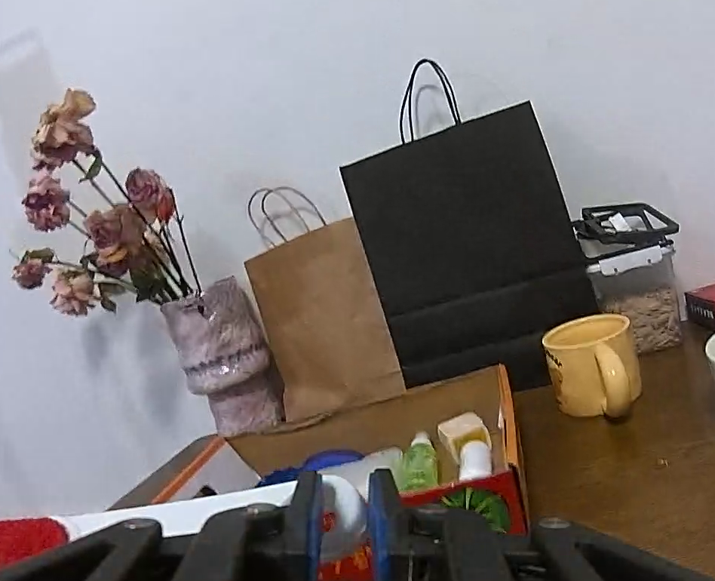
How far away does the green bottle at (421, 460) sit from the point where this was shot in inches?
19.0 inches
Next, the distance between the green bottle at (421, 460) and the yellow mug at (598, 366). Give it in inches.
7.4 inches
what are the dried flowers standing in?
a pinkish-grey vase
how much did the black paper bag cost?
can't tell from the photo
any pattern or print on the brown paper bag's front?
No, it looks plain brown with no visible print.
